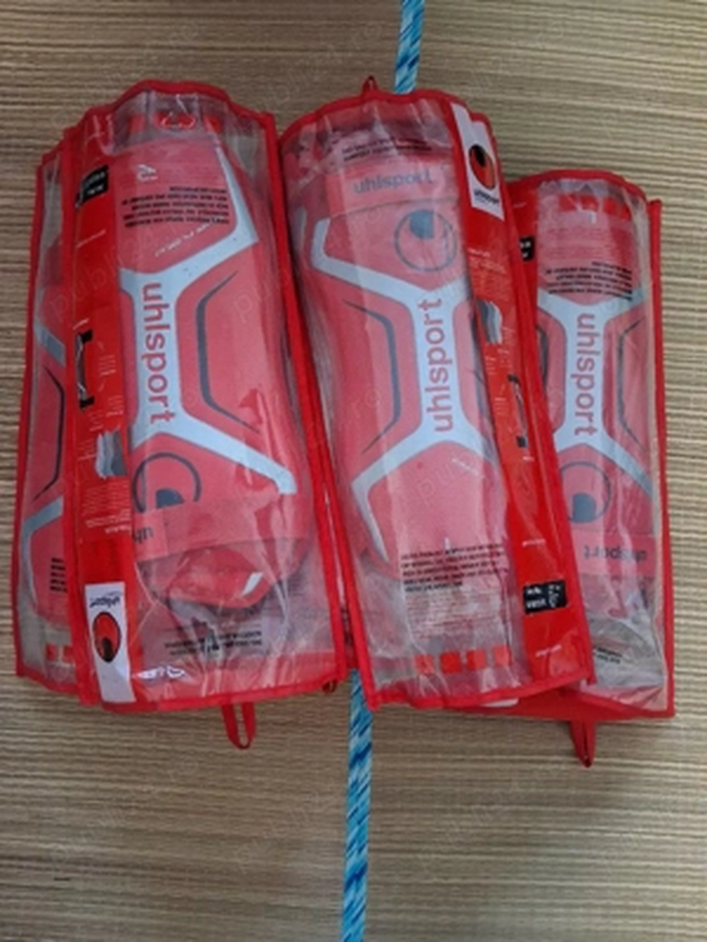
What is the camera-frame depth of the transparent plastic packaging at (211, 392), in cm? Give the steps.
Edge pixels: (131, 89), (204, 707)
True span parallel to the image plane ≈ 35.2 cm
Apparent span = √((204 − 131)² + (707 − 89)²) = 622 px
Focal length ≈ 730 px
Depth = focal length × true span ÷ apparent span = 730 × 35.2 ÷ 622 = 41.3 cm
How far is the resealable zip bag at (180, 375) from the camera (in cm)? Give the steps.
Edge pixels: (163, 81), (241, 749)
True span parallel to the image plane ≈ 38.1 cm
Apparent span = √((241 − 163)² + (749 − 81)²) = 673 px
Depth = focal length × true span ÷ apparent span = 730 × 38.1 ÷ 673 = 41.3 cm
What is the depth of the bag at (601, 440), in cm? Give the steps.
Edge pixels: (579, 168), (636, 715)
True span parallel to the image plane ≈ 31.7 cm
Apparent span = √((636 − 579)² + (715 − 168)²) = 550 px
Depth = focal length × true span ÷ apparent span = 730 × 31.7 ÷ 550 = 42.1 cm
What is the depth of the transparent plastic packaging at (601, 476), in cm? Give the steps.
Edge pixels: (580, 171), (652, 714)
True span parallel to the image plane ≈ 31.6 cm
Apparent span = √((652 − 580)² + (714 − 171)²) = 548 px
Depth = focal length × true span ÷ apparent span = 730 × 31.6 ÷ 548 = 42.1 cm
